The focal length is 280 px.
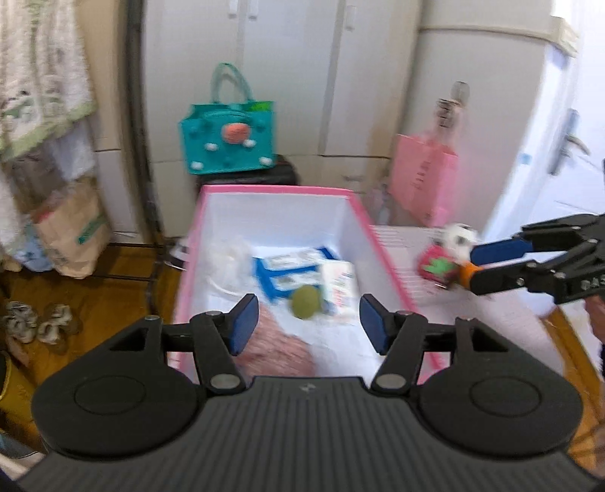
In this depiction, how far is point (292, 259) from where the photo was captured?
15.73 inches

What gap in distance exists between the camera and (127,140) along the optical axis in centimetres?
99.4

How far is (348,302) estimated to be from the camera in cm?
33.9

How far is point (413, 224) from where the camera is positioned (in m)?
1.048

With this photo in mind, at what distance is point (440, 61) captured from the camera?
0.832 meters

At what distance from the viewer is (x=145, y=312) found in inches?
39.43

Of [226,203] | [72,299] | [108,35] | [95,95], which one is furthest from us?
[72,299]

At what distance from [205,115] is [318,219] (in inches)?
22.17

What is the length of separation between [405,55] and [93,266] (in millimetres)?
1546

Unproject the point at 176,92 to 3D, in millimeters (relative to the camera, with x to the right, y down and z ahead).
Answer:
(-454, -498, 827)

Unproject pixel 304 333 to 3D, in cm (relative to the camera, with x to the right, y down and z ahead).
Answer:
(-0.1, 12.0, 32.5)

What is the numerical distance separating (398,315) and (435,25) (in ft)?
3.977

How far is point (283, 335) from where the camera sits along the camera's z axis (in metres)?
0.285

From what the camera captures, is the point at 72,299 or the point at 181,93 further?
the point at 72,299

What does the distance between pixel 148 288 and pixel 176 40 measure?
892 mm

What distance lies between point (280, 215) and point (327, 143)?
81.6 centimetres

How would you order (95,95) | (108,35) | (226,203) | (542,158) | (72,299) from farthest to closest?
(72,299) → (95,95) → (108,35) → (542,158) → (226,203)

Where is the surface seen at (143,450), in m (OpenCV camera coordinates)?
(-0.030, 0.040, 0.034)

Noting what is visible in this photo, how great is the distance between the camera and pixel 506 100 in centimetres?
57.3

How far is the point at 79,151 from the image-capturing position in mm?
841

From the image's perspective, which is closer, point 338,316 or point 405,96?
point 338,316

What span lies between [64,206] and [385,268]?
1101mm

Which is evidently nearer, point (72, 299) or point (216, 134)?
point (216, 134)
